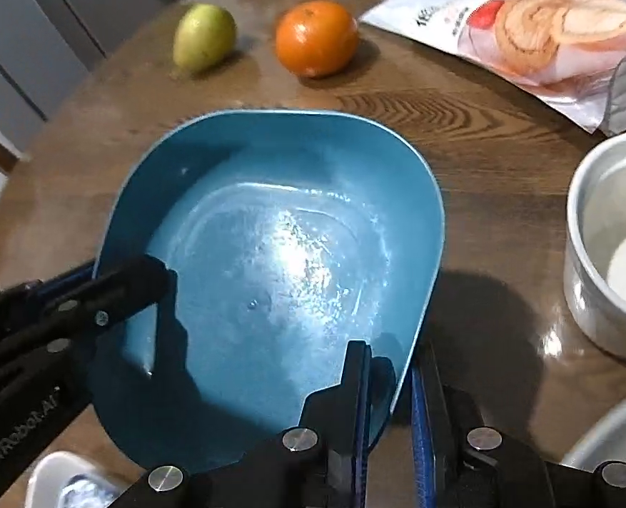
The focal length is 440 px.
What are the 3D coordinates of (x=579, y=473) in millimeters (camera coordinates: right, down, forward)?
(50, 44, 66)

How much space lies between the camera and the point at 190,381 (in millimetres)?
152

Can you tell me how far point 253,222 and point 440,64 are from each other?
195 mm

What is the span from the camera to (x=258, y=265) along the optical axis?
0.525ft

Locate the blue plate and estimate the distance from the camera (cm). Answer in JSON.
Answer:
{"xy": [275, 253], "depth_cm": 15.9}

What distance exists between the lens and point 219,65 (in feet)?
1.245

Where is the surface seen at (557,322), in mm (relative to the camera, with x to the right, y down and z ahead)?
(108, 32, 173)

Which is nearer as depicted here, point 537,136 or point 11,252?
point 537,136

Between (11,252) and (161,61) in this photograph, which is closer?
(11,252)

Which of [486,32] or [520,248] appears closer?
[520,248]

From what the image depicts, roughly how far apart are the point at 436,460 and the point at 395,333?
0.196ft

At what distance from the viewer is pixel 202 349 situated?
0.155 meters

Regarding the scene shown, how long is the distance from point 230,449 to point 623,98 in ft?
0.782

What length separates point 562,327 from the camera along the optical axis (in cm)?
17.1

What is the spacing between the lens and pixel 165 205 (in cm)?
17.4

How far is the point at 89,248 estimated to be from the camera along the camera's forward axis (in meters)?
0.321

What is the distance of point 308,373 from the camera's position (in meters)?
0.141
